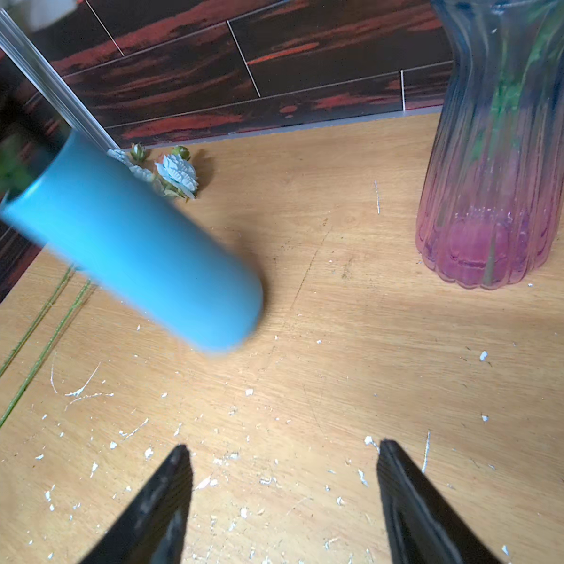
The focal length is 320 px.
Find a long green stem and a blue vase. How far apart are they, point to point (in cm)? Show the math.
Long green stem: at (79, 300), depth ≈ 48.5 cm
Blue vase: at (91, 212), depth ≈ 21.3 cm
Difference in the image plane ≈ 19.3 cm
Depth difference = 48.5 - 21.3 = 27.2 cm
Distance = √(difference in the image plane² + depth difference²) = √(19.3² + 27.2²) = 33.4 cm
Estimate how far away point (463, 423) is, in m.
0.235
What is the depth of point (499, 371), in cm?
24.3
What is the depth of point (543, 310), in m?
0.253
